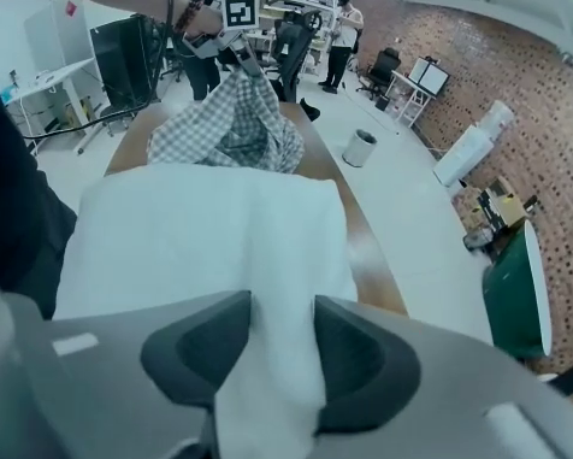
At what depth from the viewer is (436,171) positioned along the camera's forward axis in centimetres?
209.6

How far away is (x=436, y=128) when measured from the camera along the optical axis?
2.276 meters

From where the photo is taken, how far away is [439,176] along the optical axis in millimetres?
2053

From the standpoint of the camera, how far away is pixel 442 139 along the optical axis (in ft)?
7.274

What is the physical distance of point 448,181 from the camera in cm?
195.8
